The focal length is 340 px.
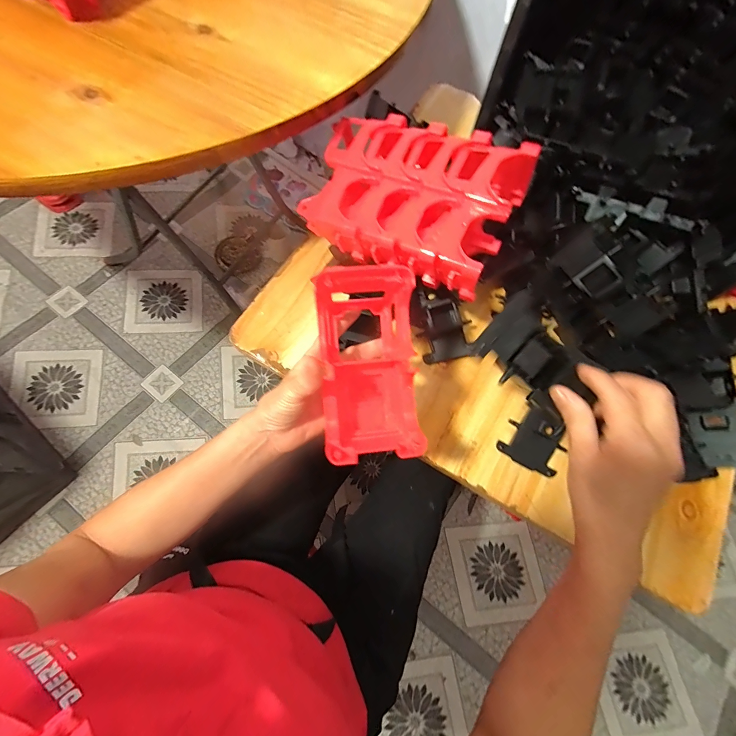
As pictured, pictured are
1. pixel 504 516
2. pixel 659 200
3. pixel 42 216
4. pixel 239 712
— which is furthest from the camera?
pixel 42 216

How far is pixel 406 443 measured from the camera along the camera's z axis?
28.6 centimetres

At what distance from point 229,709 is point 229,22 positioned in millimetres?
618

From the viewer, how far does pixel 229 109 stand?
34.2 cm

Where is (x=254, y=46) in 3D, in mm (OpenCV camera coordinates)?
(-123, -349, 370)

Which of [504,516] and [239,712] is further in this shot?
[504,516]

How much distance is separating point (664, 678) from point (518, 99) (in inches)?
48.19

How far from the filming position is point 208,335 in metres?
1.017

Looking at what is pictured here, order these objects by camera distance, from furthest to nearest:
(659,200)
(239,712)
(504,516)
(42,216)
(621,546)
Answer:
1. (42,216)
2. (504,516)
3. (659,200)
4. (621,546)
5. (239,712)

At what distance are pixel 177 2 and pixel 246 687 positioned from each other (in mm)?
656

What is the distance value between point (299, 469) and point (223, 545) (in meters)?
0.135

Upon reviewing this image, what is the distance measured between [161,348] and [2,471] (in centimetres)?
43.1

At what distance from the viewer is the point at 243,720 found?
19.9 centimetres

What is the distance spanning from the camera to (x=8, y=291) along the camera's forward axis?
0.992 meters

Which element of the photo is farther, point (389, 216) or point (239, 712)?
point (389, 216)

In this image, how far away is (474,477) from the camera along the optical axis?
1.336 ft

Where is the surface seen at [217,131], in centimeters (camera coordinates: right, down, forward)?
(-14.4, -22.7, 32.8)

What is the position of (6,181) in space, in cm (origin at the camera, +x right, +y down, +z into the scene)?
(-31.1, -16.0, 29.3)

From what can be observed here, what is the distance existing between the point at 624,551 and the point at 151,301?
1.207m

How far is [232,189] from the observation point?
1.192 metres

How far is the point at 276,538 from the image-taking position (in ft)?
1.594

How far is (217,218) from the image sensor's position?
1148 mm

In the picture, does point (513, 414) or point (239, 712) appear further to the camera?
point (513, 414)
